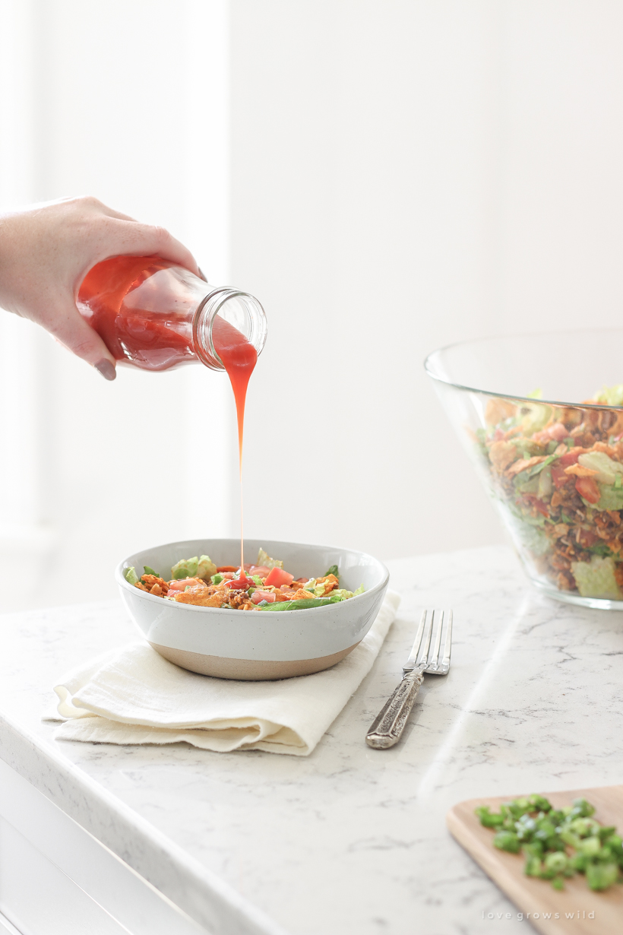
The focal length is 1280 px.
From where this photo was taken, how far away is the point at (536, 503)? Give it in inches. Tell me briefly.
It's 37.9 in away.
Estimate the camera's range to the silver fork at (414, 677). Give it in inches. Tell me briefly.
Estimated at 31.5 in.
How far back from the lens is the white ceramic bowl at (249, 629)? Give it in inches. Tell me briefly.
Around 29.6 in.
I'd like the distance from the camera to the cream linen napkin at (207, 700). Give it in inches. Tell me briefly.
29.5 in or so.
